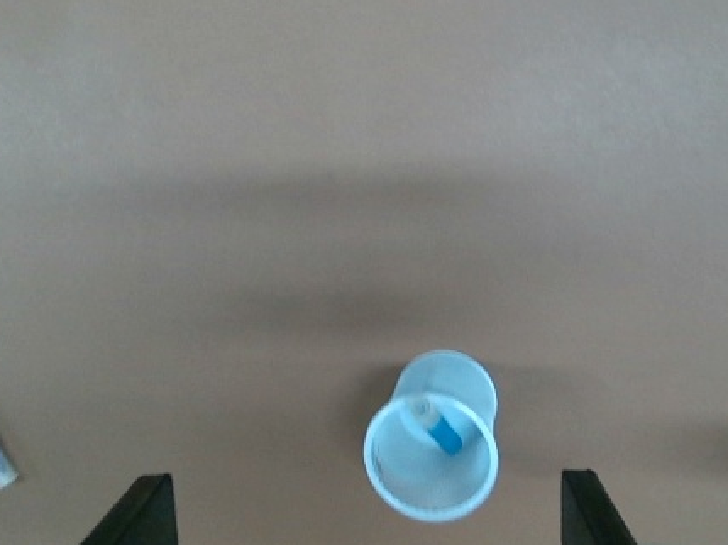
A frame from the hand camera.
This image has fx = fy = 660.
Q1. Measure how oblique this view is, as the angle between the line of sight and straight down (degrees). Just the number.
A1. 17

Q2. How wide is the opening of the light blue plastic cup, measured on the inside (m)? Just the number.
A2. 0.083

